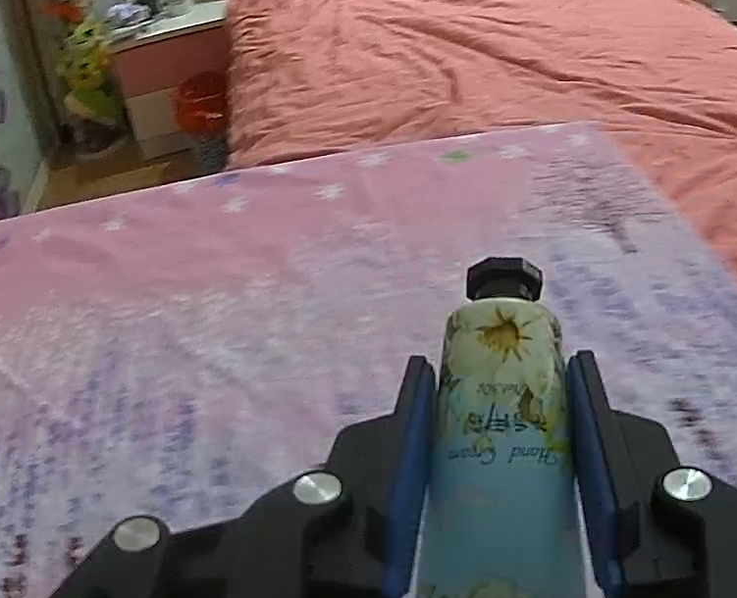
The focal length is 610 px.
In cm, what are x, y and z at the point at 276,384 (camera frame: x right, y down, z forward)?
(-5.1, 4.7, 32.5)

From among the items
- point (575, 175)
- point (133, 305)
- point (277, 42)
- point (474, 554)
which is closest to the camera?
point (474, 554)

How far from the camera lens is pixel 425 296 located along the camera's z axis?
36.3 centimetres

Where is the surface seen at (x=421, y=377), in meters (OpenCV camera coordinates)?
(0.010, 0.015, 0.116)

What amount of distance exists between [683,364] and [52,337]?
0.392 metres

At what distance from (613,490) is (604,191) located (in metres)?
0.386

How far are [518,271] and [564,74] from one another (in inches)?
47.33

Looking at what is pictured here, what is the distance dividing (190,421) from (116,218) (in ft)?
0.737

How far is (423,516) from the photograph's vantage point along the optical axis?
10.0cm

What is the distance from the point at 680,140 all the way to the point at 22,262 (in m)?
1.001

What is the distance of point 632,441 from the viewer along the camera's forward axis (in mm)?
88

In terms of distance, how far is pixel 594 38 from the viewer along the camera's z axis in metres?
1.313

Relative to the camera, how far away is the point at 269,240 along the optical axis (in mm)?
418

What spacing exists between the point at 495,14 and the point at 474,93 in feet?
1.782

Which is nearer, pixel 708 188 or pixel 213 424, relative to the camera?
pixel 213 424

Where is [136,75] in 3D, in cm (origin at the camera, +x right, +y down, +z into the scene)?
(-79.0, -68.9, 178.3)

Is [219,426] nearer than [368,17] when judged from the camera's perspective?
Yes

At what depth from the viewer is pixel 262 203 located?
17.87 inches

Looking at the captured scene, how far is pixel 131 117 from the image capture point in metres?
1.870

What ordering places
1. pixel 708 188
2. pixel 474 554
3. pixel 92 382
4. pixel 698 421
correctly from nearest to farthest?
pixel 474 554, pixel 698 421, pixel 92 382, pixel 708 188

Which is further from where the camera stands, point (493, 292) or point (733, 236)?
point (733, 236)

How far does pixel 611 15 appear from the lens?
4.677ft

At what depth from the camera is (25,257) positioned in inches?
17.24
